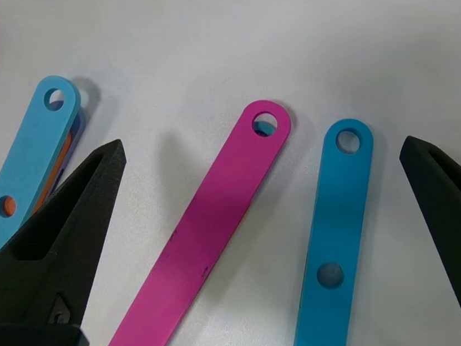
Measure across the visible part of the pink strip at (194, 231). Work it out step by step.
Physical size: about 2.0 cm
Edge pixels: (179, 222), (223, 248)
Apparent size = sqrt((223 - 179)^2 + (248 - 222)^2) = 51 px
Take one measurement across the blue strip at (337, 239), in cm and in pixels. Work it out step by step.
Physical size: about 1.8 cm
Edge pixels: (311, 236), (359, 243)
Apparent size = sqrt((359 - 311)^2 + (243 - 236)^2) = 49 px
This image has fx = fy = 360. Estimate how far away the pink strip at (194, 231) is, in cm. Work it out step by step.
Depth = focal length * physical size / apparent size = 360 * 2.0 / 51 = 14.1 cm
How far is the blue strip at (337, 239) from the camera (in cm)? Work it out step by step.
Depth = focal length * physical size / apparent size = 360 * 1.8 / 49 = 13.2 cm
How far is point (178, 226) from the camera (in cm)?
13.8
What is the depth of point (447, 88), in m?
0.137
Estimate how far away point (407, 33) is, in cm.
14.0
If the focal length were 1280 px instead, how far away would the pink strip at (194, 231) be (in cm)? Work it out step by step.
Depth = focal length * physical size / apparent size = 1280 * 2.0 / 51 = 50.2 cm
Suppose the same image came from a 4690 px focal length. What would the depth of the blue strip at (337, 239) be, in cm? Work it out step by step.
Depth = focal length * physical size / apparent size = 4690 * 1.8 / 49 = 172.3 cm
